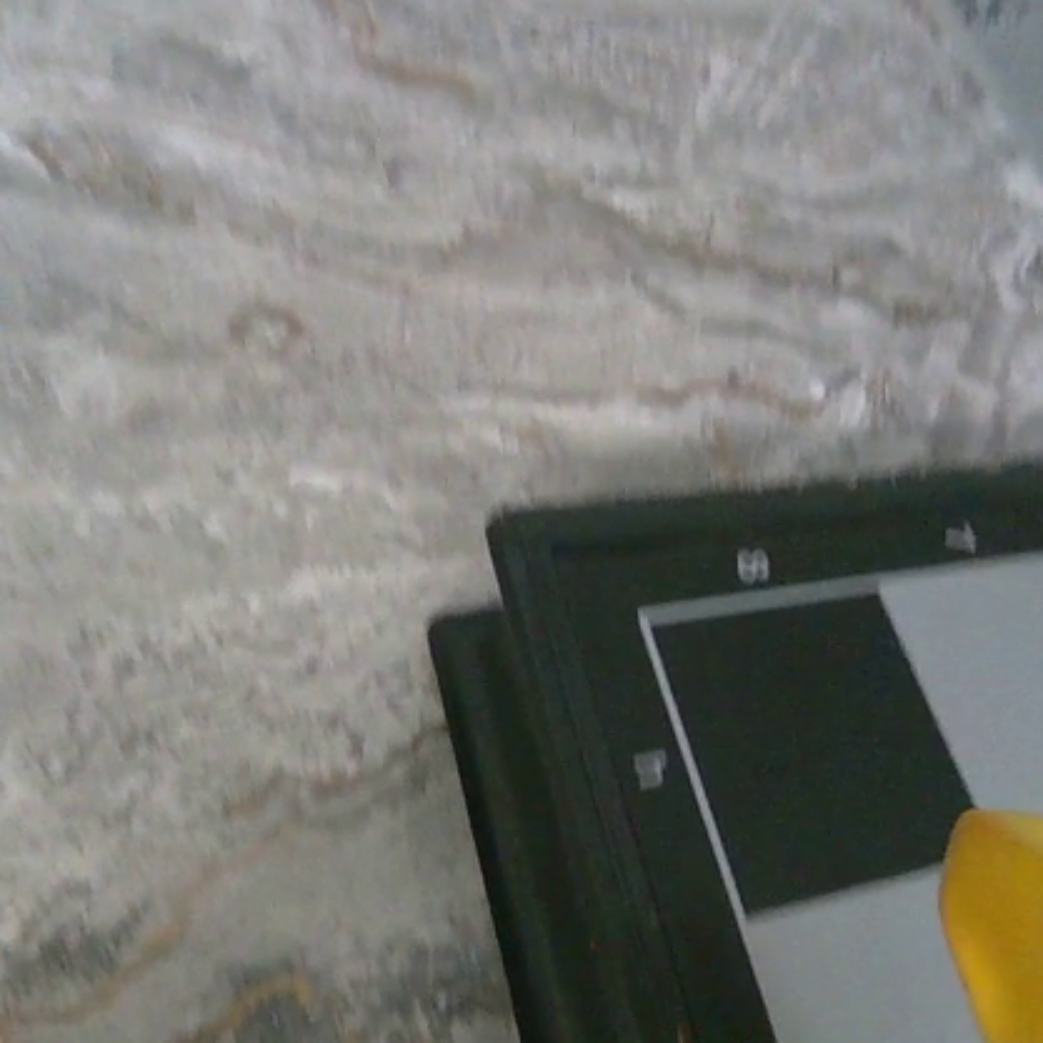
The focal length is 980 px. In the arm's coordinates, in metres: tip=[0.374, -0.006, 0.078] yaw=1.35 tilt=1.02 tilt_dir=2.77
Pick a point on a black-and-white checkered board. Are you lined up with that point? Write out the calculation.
Black-and-white checkered board: at (949, 699)
Where the gripper would land, going straight down: (371, 956)
Offset right in the image ~ 0.077 m
Offset up in the image ~ 0.030 m
Image right, in the arm's axes = (cos(yaw), sin(yaw)) = (cos(1.35), sin(1.35)) = (0.219, 0.976)
Image up, in the arm's axes = (-sin(yaw), cos(yaw)) = (-0.976, 0.219)
Move = offset right * image right + offset up * image up = 0.077 * (0.219, 0.976) + 0.030 * (-0.976, 0.219) = (-0.012, 0.082) m
Target = tip + move = (0.374, -0.006) + (-0.012, 0.082) = (0.362, 0.076) m
Distance to move = sqrt((-0.012)**2 + 0.082**2) = 0.083 m
Lined up (within 0.02 m)? 0.083 >= 0.02, so no
